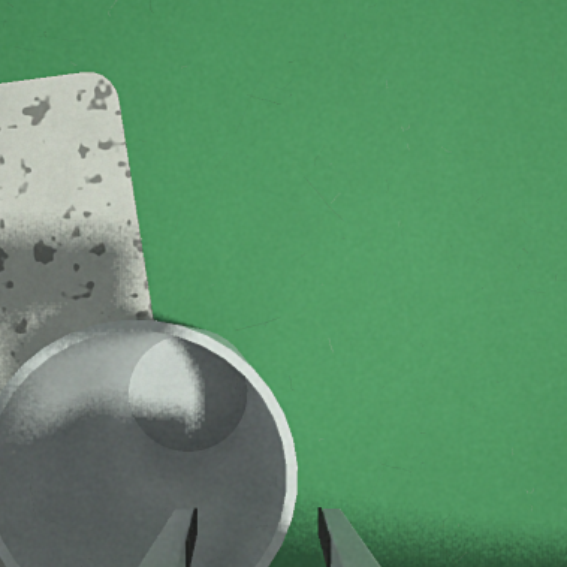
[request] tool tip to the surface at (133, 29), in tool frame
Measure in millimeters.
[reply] 57 mm to the left; 192 mm up; 85 mm forward.
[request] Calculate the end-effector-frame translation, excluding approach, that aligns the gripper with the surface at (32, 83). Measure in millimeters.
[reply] 103 mm to the left; 167 mm up.
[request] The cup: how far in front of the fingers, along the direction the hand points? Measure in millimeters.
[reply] 58 mm.
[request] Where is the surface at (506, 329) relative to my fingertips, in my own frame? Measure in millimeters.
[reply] 123 mm to the right; 51 mm up; 84 mm forward.
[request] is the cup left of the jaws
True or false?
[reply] True.
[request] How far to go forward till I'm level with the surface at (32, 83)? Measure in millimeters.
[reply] 85 mm.
